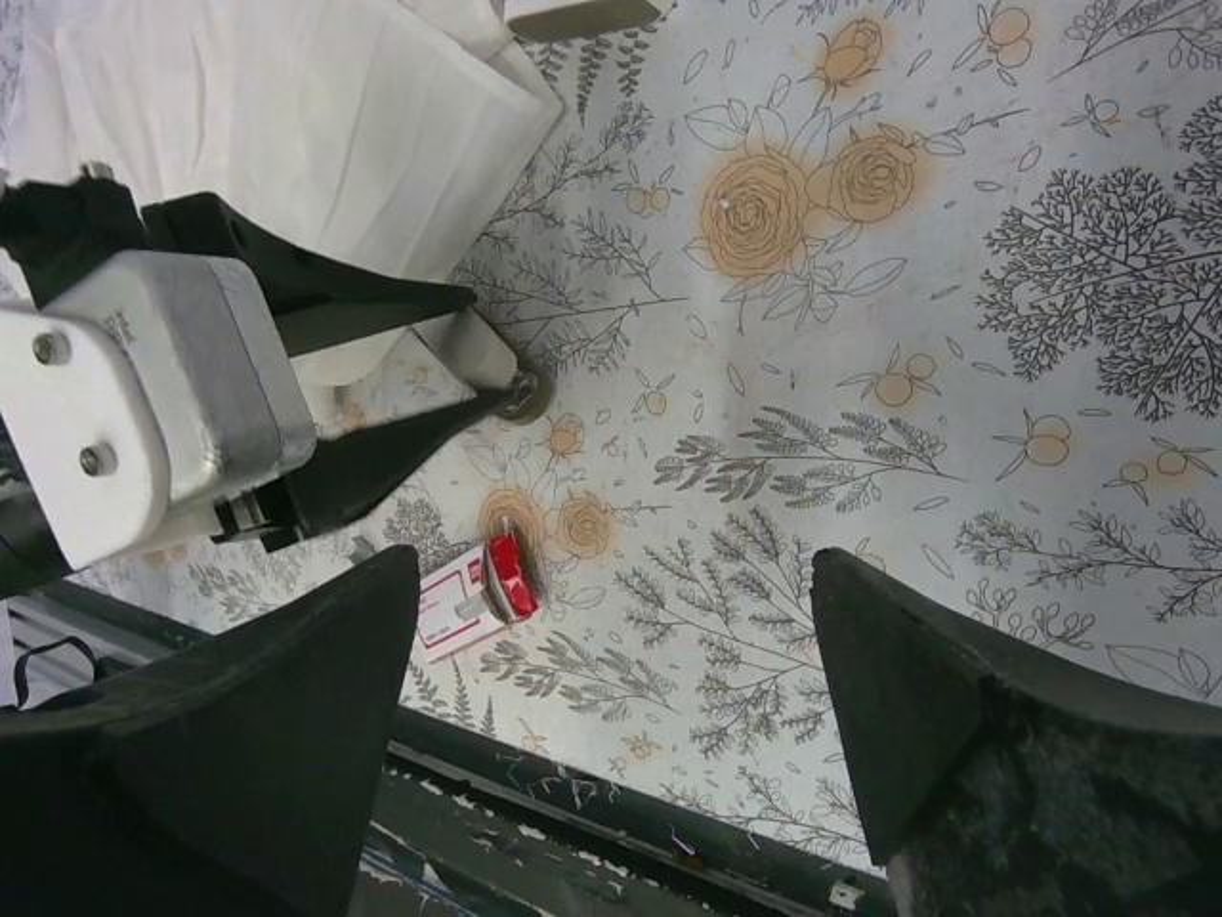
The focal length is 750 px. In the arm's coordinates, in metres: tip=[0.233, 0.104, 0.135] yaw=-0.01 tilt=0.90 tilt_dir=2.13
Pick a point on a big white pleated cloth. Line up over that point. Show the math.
Big white pleated cloth: pixel (371, 128)
Where the gripper would land: (831, 473)
Error right in the picture ≈ -0.188 m
Error up in the picture ≈ 0.133 m
Picture right, in the arm's axes = (cos(yaw), sin(yaw)) = (cos(-0.01), sin(-0.01)) = (1.000, -0.010)
Picture up, in the arm's axes = (-sin(yaw), cos(yaw)) = (0.010, 1.000)
Move = error right × picture right + error up × picture up = -0.188 × (1.000, -0.010) + 0.133 × (0.010, 1.000) = (-0.187, 0.135) m
Goal = tip + move = (0.233, 0.104) + (-0.187, 0.135) = (0.046, 0.239) m
Distance to move = √((-0.187)² + 0.135²) = 0.231 m
Lined up before the move (within 0.02 m)? 0.231 ≥ 0.02, so no
